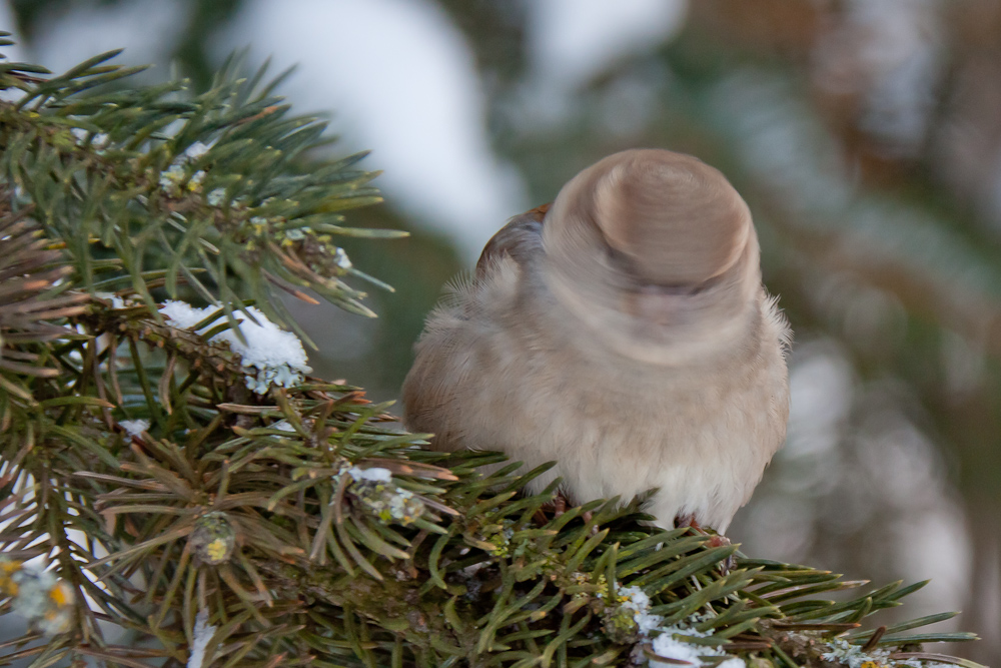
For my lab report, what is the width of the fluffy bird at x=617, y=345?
7.3 cm.

